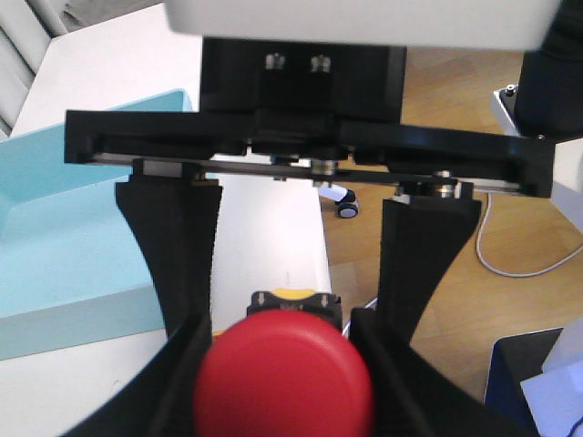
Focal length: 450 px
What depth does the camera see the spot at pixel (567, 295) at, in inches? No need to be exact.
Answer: 45 in.
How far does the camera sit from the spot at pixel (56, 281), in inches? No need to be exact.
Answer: 20 in.
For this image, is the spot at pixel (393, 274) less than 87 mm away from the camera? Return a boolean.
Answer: False
